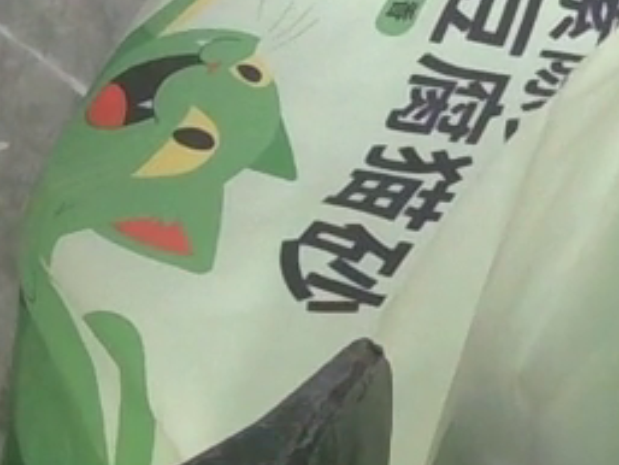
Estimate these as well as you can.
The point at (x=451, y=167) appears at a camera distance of 9.5 in.
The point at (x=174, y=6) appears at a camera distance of 12.1 in.
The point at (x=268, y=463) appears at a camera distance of 3.9 in.
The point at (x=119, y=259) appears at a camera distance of 10.0 in.
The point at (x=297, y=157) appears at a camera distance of 10.1 in.
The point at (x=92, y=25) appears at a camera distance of 15.7 in.
